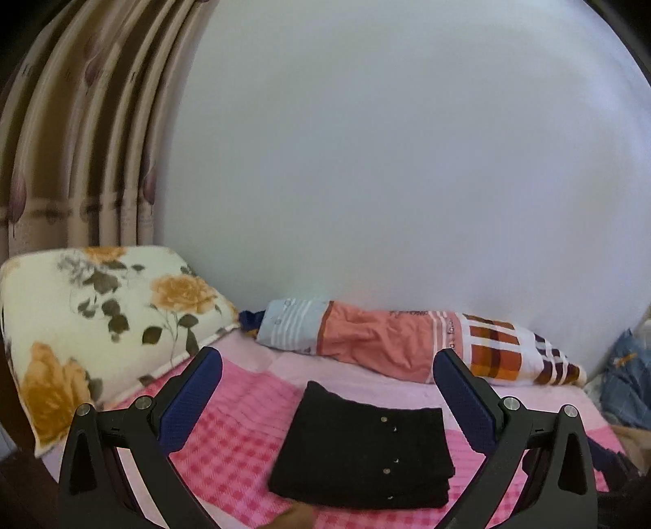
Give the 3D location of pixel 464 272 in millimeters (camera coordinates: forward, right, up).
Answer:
(599, 372, 10)

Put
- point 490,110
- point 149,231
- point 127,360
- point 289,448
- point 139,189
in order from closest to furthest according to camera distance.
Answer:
1. point 289,448
2. point 127,360
3. point 490,110
4. point 139,189
5. point 149,231

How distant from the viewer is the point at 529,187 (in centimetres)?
49.4

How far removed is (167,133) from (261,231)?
597mm

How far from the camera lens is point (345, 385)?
0.486 m

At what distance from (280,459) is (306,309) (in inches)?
15.34

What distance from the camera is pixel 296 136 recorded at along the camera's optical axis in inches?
24.53

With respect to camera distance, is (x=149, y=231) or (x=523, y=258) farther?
(x=149, y=231)

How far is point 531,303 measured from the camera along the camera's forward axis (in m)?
0.561

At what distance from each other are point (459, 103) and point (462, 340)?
623mm

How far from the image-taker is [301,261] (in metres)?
0.703

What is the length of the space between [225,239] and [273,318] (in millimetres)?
321

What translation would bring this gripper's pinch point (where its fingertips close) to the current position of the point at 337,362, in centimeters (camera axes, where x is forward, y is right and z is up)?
(43.2, 2.7, -16.9)

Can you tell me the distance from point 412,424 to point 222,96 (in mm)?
1026

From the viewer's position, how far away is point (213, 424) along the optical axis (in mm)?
327

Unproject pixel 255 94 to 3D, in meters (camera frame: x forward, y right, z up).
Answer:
(0.613, -0.221, 0.568)

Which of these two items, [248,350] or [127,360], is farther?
[248,350]

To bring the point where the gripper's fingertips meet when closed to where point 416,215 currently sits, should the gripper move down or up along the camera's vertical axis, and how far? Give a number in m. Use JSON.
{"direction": "up", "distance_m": 0.190}

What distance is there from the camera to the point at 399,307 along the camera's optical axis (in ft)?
2.177

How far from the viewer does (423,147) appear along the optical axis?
553 millimetres

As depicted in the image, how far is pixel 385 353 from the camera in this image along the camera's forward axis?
0.542 metres

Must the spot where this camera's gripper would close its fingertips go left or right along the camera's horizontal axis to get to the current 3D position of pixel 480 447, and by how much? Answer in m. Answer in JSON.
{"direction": "right", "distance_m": 0.053}

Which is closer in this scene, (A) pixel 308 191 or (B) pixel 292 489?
(B) pixel 292 489

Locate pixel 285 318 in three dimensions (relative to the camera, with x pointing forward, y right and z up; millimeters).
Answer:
(601, -98, -105)

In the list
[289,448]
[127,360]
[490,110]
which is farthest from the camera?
[490,110]

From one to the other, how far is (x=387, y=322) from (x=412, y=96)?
0.609 meters

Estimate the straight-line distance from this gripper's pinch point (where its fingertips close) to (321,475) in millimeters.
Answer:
260
